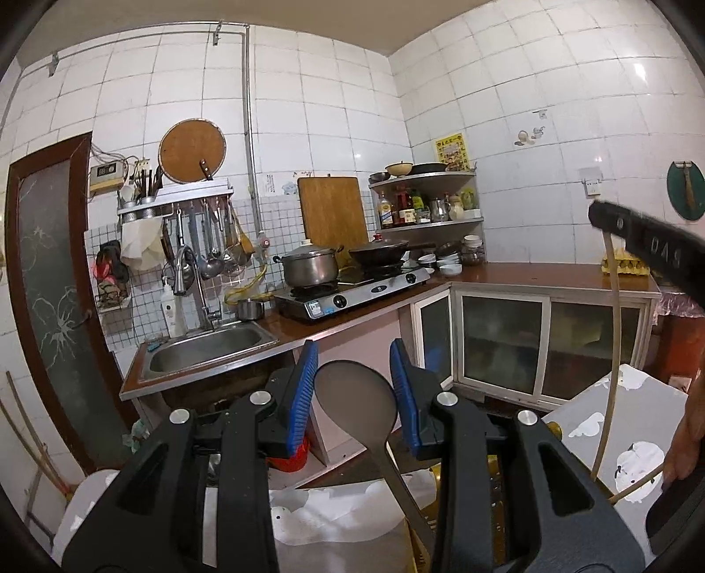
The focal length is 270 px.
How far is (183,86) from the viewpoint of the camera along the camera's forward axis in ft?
3.316

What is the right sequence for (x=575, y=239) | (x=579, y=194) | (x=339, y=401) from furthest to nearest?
(x=575, y=239)
(x=579, y=194)
(x=339, y=401)

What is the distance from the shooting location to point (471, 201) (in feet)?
5.556

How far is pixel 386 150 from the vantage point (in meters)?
1.891

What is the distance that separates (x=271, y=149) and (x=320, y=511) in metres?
1.583

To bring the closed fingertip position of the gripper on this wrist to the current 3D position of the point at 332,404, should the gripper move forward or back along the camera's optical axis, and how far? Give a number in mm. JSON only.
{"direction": "back", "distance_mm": 25}

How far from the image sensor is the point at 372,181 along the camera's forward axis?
5.813ft

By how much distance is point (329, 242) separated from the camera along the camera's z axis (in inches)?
62.62

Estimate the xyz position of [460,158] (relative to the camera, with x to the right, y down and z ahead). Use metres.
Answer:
(0.780, -0.888, 1.723)

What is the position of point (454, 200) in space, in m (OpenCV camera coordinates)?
(0.688, -0.541, 1.693)

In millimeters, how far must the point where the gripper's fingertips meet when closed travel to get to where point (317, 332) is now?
825

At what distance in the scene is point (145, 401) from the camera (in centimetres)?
60.9

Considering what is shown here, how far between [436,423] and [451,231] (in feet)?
6.449

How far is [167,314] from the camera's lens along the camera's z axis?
1.038 m

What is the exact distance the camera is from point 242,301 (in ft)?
4.057

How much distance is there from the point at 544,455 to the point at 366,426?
0.071m

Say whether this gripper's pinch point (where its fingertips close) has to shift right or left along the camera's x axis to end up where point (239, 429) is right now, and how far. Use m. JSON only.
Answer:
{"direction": "left", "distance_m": 0.030}

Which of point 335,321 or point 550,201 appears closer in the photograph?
point 335,321

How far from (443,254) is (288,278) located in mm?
1210

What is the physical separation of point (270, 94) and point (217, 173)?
2.084ft

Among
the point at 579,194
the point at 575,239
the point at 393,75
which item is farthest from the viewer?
the point at 393,75

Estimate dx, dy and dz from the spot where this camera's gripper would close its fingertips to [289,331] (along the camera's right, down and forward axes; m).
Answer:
(-0.232, 0.153, 0.854)

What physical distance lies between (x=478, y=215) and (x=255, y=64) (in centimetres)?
179.4

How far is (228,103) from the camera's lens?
118.9 cm

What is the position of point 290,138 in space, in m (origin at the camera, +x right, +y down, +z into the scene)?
(-0.367, -0.846, 1.435)

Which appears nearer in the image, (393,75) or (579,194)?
(579,194)

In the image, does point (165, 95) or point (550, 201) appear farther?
point (550, 201)
